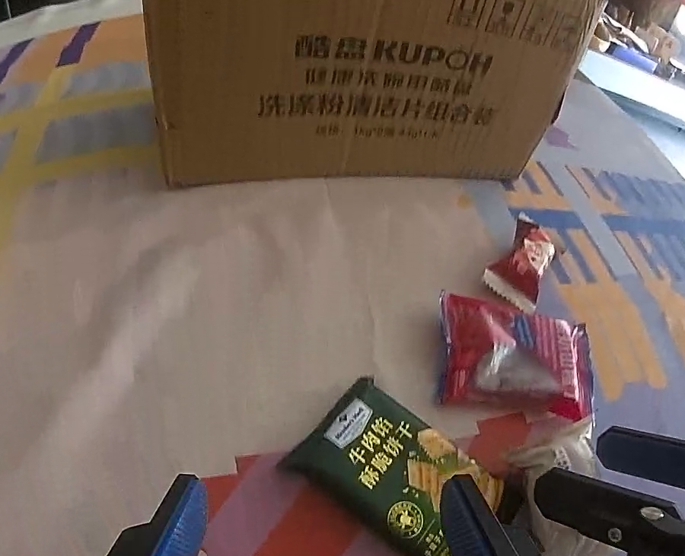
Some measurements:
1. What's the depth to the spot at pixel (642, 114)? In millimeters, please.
It's about 2258 millimeters away.
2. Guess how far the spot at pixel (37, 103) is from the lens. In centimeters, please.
I'd estimate 31.7 centimeters.
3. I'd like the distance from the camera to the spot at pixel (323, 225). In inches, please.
9.9 inches.
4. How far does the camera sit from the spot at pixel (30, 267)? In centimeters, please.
It's roughly 20.9 centimeters from the lens.
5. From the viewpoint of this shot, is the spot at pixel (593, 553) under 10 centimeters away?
No.
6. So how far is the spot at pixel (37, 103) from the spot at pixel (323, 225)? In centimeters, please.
That's roughly 28.4 centimeters.
